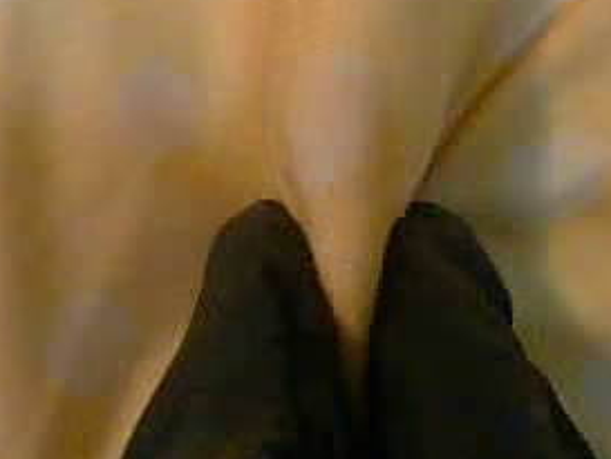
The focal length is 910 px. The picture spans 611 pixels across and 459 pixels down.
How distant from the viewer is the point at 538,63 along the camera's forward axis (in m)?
0.10

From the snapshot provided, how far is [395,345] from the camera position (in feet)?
0.24

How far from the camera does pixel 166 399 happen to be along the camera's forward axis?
7.2cm

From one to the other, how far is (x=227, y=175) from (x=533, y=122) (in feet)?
0.11

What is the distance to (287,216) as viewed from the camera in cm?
9.0

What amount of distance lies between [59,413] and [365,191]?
0.05 metres

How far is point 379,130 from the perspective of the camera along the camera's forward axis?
0.283 feet

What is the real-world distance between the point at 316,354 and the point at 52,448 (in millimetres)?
51

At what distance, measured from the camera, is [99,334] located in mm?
104

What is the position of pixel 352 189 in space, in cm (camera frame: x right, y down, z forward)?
(0.4, -0.4, 8.6)

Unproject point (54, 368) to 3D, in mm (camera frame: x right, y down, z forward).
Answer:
(-30, 16, 106)

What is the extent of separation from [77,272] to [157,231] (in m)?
0.01

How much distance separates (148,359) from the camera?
104mm

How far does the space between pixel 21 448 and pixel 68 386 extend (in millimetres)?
10

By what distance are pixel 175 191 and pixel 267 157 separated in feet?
0.04

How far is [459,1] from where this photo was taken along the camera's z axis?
9.0 cm

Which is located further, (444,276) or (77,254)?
(77,254)

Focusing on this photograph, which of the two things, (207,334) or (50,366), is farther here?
(50,366)

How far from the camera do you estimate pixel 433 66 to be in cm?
8.8

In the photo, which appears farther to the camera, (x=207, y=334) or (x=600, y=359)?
(x=600, y=359)

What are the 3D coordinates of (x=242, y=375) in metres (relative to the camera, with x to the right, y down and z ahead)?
(-0.005, 0.011, 0.069)
